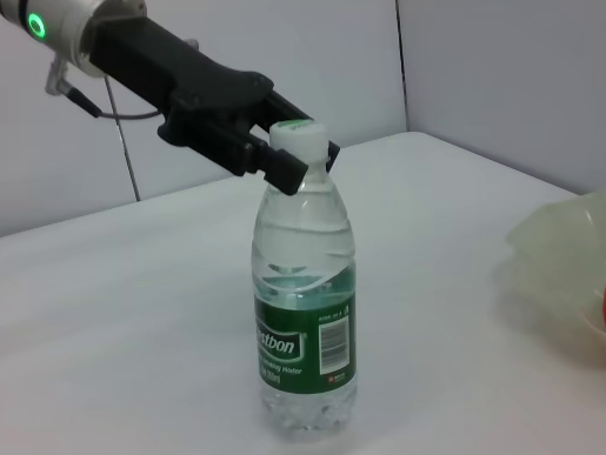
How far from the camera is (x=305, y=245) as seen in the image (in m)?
0.39

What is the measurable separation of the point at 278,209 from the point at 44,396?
0.27 m

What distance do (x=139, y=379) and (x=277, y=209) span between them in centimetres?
22.5

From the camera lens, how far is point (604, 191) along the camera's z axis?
1.957 feet

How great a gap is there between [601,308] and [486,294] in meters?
0.09

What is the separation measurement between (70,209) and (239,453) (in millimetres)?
530

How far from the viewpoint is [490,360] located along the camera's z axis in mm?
504

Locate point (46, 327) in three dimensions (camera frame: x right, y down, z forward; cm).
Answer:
(-23.0, 9.0, 64.1)

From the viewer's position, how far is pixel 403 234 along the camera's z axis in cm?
71.5

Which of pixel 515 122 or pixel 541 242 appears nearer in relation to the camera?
pixel 541 242

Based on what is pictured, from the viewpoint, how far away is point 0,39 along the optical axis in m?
0.79

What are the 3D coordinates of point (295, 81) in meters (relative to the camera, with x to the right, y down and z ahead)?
(-0.010, -0.197, 0.959)

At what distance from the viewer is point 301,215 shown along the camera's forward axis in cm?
39.2

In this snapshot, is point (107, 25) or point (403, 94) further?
point (403, 94)

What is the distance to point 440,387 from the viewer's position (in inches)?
19.10

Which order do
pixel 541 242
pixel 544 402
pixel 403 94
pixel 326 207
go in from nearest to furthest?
pixel 326 207, pixel 544 402, pixel 541 242, pixel 403 94

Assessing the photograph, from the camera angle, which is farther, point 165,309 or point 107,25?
point 165,309

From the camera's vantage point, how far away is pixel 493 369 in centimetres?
49.5

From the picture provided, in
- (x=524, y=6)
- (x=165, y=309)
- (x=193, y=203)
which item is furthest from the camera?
(x=193, y=203)

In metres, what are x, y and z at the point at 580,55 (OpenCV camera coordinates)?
(0.265, -0.164, 0.690)

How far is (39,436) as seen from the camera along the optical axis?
497 millimetres

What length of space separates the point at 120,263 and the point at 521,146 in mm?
465

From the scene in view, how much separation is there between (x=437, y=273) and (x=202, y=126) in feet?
1.00
